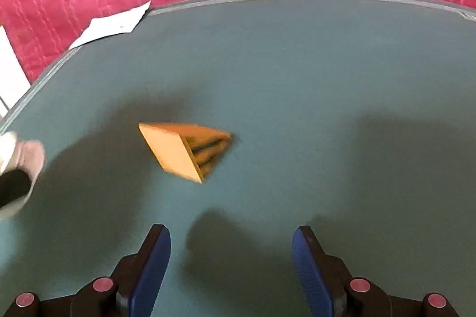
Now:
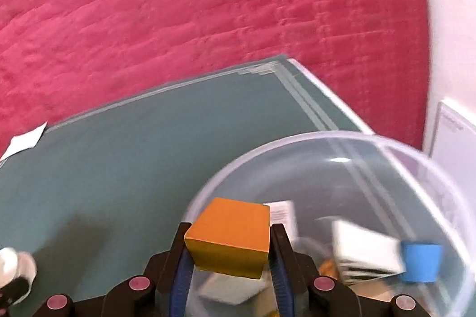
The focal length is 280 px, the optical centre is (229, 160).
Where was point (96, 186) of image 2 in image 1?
[327, 149]
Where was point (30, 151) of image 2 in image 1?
[119, 38]
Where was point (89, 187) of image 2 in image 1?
[306, 146]
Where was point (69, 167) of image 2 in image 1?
[222, 80]
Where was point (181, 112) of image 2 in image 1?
[425, 43]
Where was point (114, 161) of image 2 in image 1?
[348, 97]
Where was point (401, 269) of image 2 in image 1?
out of view
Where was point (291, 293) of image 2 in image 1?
on the gripper
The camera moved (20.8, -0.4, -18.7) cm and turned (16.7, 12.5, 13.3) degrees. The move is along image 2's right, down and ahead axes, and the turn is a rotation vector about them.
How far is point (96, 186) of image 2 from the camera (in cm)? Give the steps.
Match in image 1: (327, 149)
Lens distortion: too large to triangulate
Depth ~ 35.2 cm
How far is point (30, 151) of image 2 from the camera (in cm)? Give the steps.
Match in image 1: (119, 38)
Lens distortion: too large to triangulate
Depth ~ 54.0 cm
